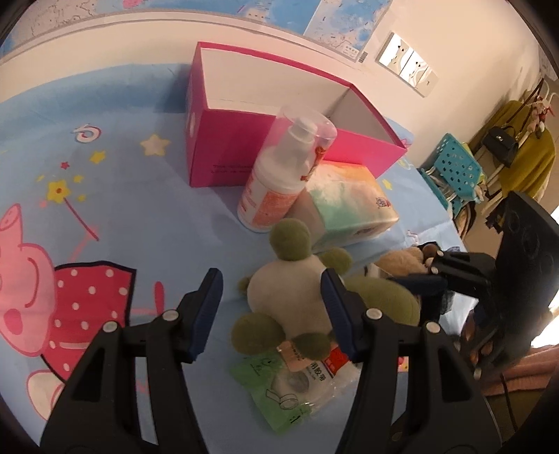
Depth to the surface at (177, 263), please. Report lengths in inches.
Depth: 6.2in.
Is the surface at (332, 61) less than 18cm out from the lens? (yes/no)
no
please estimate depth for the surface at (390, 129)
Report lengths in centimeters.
Roughly 27.7cm.
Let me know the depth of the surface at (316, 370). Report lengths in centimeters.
Estimated at 13.5cm.
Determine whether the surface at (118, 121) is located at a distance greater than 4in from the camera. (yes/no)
yes
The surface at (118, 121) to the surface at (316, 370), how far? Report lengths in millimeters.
Best guess: 361mm.
